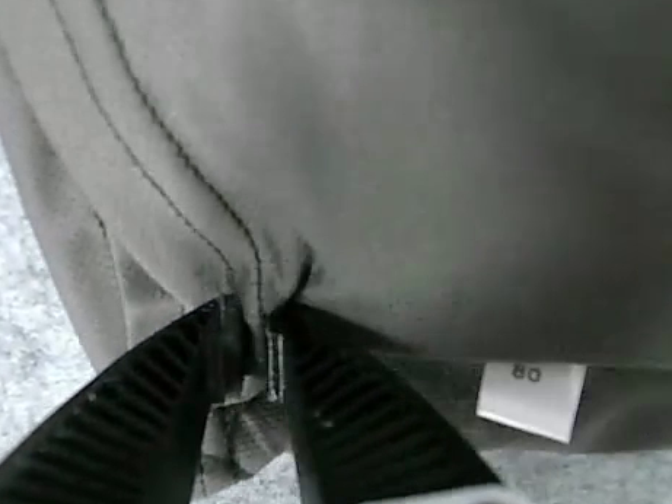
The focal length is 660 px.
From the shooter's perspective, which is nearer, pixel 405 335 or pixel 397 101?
pixel 397 101

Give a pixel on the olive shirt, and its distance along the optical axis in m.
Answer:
[435, 130], 0.134 m

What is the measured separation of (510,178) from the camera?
0.140 meters

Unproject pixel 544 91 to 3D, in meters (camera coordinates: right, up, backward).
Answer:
(0.040, 0.031, -0.130)

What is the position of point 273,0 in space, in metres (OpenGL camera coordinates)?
(-0.011, 0.046, -0.118)

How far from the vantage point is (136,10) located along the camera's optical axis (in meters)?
0.120

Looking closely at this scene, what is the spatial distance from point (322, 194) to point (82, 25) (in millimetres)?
59

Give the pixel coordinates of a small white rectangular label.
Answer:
[529,396]

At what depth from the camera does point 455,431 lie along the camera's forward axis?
122 mm

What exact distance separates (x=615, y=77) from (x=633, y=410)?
8.6 centimetres

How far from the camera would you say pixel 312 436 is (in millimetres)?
118

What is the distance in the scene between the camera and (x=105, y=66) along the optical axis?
126mm

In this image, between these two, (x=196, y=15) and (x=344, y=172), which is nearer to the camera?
(x=196, y=15)

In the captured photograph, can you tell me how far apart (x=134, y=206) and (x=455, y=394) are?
0.094 metres

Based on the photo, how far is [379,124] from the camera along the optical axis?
0.438 feet

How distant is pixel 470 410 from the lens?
178 mm

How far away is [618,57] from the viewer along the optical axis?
0.127 meters

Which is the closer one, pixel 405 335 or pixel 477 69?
pixel 477 69

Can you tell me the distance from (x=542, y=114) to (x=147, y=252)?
3.49 inches
